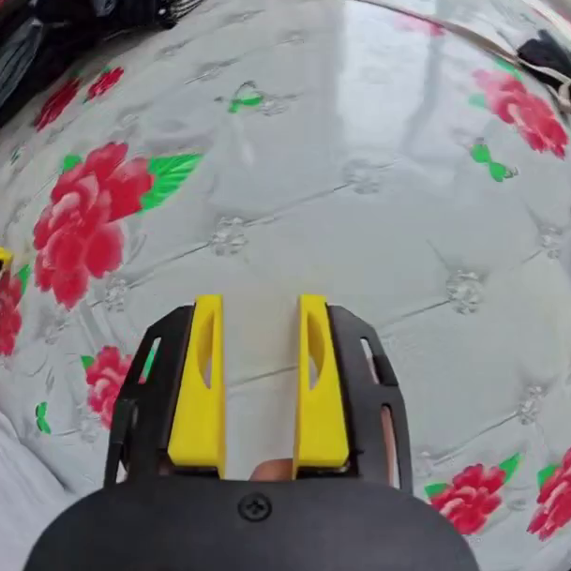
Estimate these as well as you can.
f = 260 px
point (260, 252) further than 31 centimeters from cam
No
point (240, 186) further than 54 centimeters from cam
No
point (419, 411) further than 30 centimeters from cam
No
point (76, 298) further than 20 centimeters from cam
Yes
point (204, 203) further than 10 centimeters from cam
Yes
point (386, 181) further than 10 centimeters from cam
Yes
